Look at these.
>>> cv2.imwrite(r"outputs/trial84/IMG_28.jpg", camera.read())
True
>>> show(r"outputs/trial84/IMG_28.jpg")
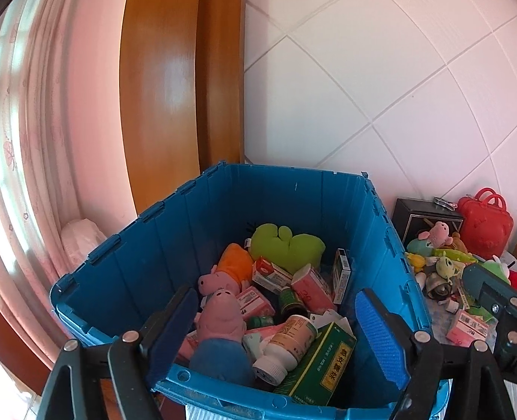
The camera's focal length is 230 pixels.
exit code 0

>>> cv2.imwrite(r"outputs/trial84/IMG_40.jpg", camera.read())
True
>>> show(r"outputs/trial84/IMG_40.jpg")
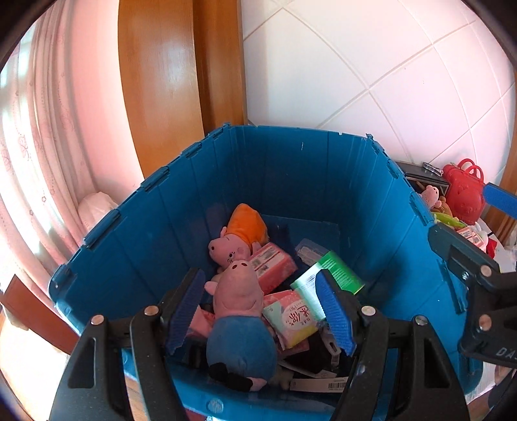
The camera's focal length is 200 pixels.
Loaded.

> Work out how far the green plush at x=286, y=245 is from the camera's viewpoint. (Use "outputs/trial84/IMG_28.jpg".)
Estimated at 58.9 centimeters.
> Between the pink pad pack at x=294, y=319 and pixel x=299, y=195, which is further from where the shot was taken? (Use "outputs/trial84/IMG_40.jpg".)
The more distant is pixel x=299, y=195.
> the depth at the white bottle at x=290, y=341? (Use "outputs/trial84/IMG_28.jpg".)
About 26.3 centimeters from the camera.
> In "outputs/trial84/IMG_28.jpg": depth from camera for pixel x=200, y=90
Looks like 61.3 centimeters.
